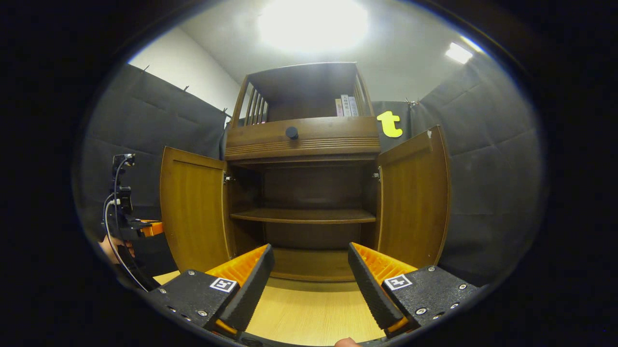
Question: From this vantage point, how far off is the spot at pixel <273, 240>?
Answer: 0.900 metres

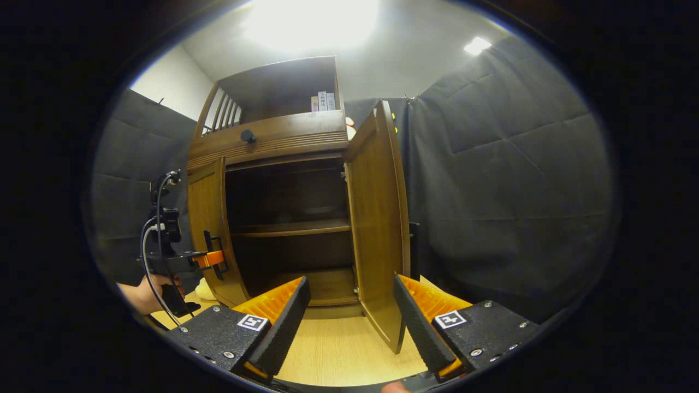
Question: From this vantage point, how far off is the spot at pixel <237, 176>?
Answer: 0.560 metres

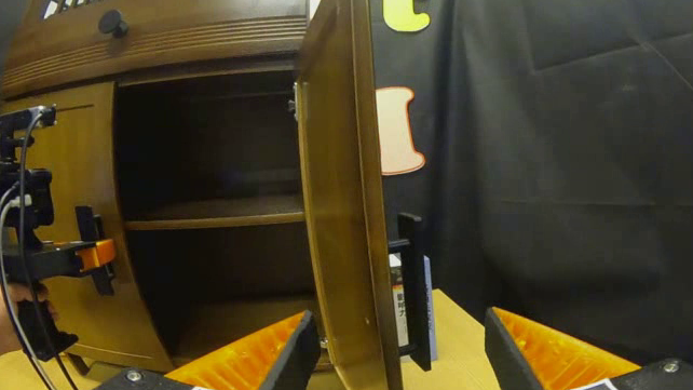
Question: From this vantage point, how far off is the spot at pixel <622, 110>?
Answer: 0.542 metres

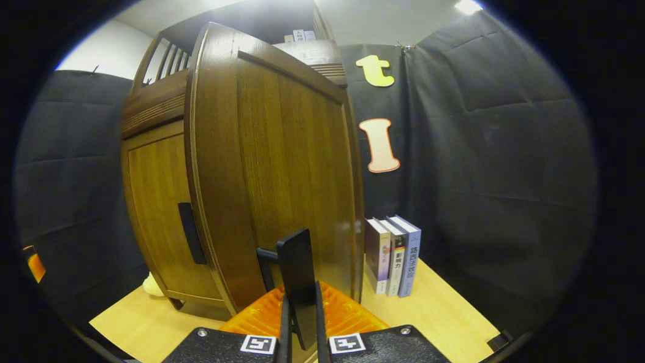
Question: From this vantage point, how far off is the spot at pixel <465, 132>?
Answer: 0.667 metres

